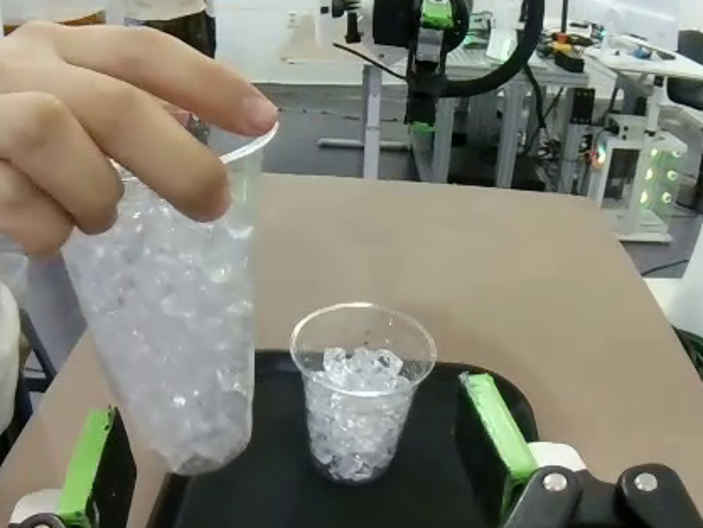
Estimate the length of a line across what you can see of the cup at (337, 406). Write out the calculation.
Actual span ≈ 12.0 cm
Edge pixels: (313, 463), (380, 308)
Span in pixels = sqrt((380 - 313)^2 + (463 - 308)^2) = 169 px
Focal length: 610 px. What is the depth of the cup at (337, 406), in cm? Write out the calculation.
Depth = focal length * actual span / span in pixels = 610 * 12.0 / 169 = 43.3 cm
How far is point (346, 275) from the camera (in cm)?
64.4
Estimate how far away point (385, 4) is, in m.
0.527
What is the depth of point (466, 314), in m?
0.586
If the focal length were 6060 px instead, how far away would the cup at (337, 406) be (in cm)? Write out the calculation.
Depth = focal length * actual span / span in pixels = 6060 * 12.0 / 169 = 430.3 cm
